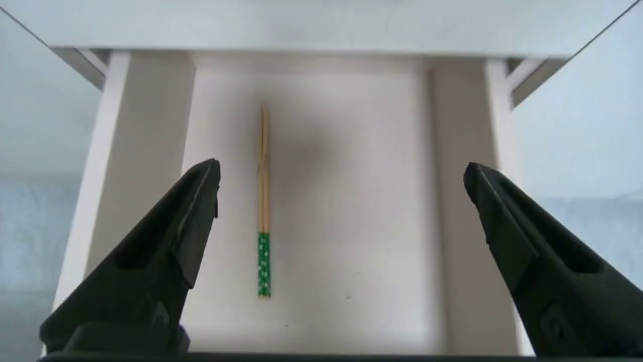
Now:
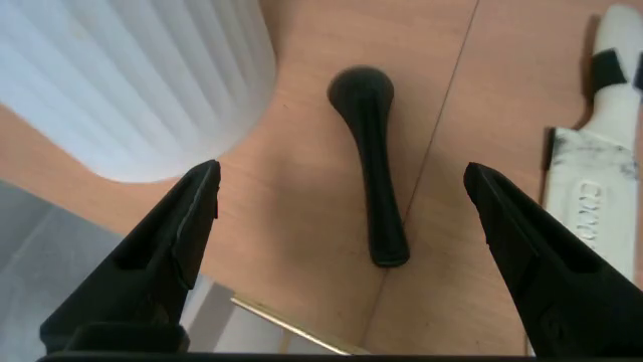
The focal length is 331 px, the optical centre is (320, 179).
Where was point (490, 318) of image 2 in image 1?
out of view
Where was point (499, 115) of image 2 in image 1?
out of view
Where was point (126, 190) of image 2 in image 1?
out of view
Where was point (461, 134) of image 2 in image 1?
out of view
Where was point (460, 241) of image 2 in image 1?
out of view
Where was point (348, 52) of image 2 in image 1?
out of view
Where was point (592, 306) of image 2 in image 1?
on the gripper
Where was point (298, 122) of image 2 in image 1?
out of view
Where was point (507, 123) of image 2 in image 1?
out of view
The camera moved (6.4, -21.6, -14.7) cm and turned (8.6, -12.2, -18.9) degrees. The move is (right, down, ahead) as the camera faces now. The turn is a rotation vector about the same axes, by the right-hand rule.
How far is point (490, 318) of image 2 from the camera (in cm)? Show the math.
Same point in image 1: out of view, so can't triangulate
Depth by eye ≈ 19.4 cm
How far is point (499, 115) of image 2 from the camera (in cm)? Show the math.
Same point in image 1: out of view, so can't triangulate
Depth by eye ≈ 24.8 cm
